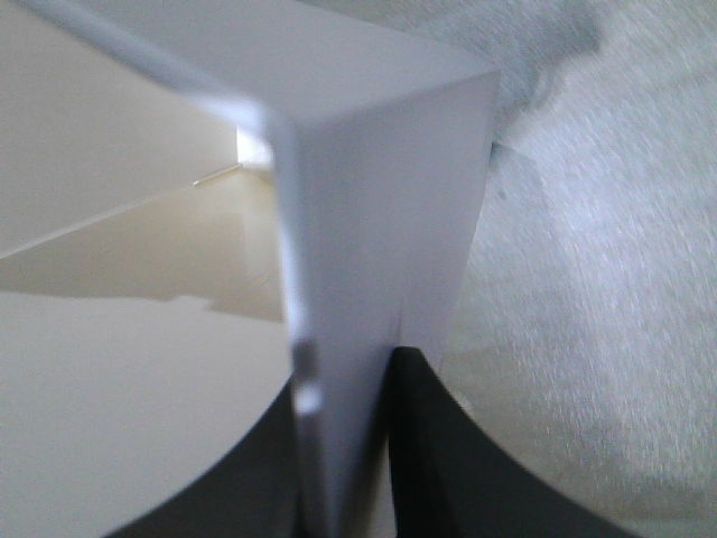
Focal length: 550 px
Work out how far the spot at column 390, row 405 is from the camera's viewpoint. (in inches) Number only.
4.6

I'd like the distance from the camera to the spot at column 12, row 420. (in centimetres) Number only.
24.4

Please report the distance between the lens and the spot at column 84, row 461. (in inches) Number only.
9.1

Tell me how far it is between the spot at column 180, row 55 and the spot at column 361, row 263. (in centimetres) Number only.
3.9

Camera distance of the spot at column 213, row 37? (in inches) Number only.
3.3

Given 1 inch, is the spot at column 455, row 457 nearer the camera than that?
No

